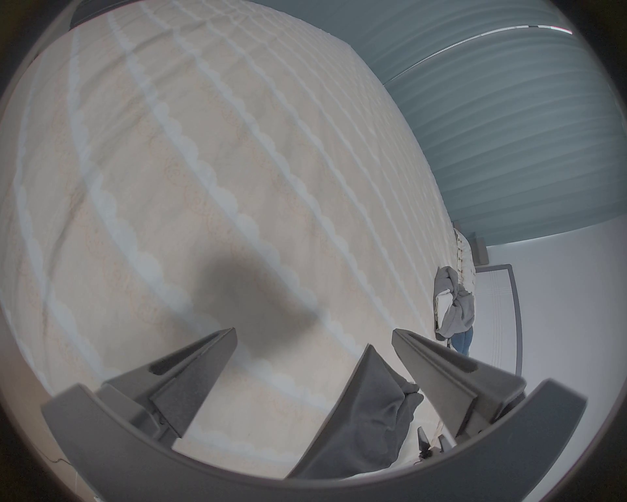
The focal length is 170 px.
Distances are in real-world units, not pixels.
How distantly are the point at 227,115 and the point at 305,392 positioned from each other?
292mm

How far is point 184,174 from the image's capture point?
0.348 ft

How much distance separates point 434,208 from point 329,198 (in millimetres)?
697

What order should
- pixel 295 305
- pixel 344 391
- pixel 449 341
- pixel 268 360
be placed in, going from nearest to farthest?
pixel 268 360
pixel 295 305
pixel 344 391
pixel 449 341

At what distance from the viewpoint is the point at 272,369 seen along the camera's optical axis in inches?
5.00

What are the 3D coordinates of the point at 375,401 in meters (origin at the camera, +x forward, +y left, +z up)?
(0.184, -0.089, -0.214)

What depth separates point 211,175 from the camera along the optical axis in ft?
0.395

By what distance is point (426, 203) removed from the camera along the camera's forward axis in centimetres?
55.4

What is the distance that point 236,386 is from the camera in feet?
0.344

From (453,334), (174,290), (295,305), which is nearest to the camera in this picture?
(174,290)

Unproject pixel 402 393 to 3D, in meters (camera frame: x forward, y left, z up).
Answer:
(0.231, -0.163, -0.259)

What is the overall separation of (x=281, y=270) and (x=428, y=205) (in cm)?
66.4

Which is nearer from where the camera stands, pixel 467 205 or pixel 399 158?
pixel 399 158

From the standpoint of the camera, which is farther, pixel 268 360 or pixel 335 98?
pixel 335 98

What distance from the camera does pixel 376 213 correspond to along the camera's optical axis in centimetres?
27.3

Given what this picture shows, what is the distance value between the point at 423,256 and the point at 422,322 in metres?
0.175

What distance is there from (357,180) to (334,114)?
0.457 feet

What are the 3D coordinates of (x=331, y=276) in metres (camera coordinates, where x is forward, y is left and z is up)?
(0.187, -0.020, -0.028)

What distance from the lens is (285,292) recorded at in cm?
14.9

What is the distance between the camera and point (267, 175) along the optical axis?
154mm

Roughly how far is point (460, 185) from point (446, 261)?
3.133 ft

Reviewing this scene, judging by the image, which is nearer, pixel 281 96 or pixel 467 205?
pixel 281 96

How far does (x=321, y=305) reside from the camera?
173 mm
